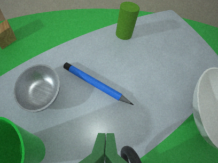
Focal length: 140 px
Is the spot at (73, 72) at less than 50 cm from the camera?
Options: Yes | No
Yes

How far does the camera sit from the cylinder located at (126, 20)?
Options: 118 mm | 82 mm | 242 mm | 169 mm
242 mm

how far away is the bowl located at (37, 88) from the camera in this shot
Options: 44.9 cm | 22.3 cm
22.3 cm

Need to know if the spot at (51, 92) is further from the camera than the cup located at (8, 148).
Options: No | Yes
Yes

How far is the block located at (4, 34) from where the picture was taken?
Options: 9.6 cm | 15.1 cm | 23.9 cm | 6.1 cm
23.9 cm

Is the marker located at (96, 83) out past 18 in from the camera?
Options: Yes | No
No

